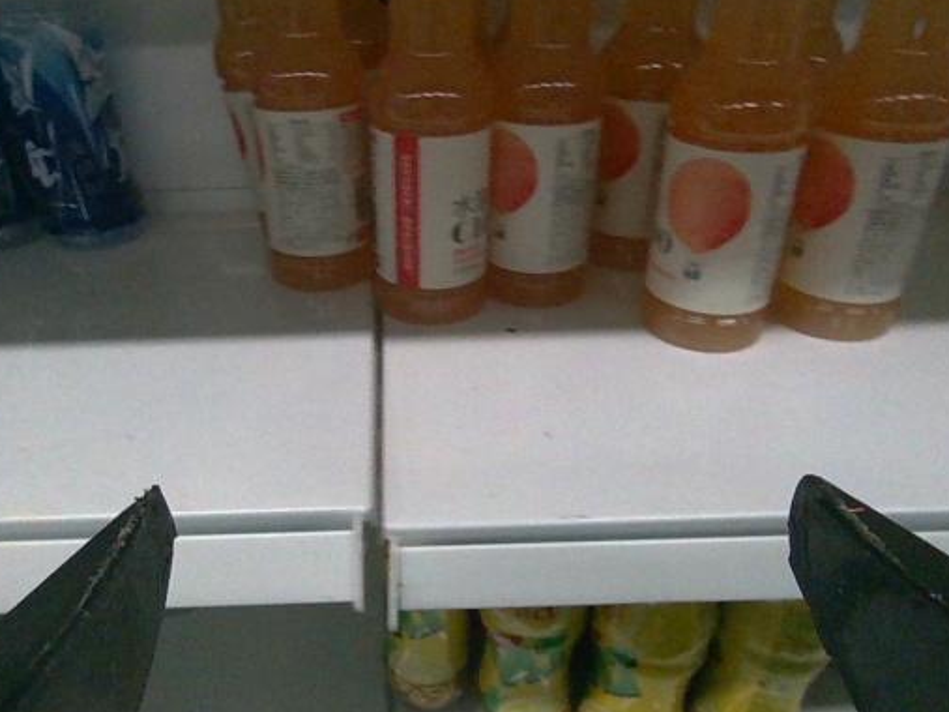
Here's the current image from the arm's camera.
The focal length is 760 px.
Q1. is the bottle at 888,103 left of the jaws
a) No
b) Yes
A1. a

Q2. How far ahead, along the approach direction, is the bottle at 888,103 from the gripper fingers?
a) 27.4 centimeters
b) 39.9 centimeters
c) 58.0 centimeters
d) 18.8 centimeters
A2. a

